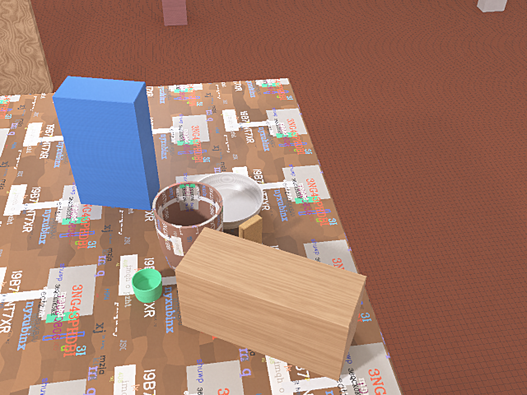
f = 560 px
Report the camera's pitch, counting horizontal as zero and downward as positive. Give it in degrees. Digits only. 42
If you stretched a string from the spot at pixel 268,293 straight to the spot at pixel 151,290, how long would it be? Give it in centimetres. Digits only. 16.6
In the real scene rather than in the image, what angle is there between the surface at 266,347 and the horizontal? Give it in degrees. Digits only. 90
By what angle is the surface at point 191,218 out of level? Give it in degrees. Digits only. 84
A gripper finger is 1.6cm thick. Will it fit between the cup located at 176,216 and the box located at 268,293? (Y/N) N.
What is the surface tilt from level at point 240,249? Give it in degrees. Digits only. 0
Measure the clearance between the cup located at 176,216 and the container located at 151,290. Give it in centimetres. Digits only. 2.1
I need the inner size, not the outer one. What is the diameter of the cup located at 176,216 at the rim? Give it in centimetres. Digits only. 7.7
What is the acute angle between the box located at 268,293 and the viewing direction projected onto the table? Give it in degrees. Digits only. 69
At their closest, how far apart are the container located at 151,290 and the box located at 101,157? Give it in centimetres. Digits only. 12.9
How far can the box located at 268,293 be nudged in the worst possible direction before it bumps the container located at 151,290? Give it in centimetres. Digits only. 4.2
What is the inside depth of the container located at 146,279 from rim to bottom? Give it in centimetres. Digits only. 1.8
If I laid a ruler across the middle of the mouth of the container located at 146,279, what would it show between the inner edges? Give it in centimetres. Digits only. 3.3
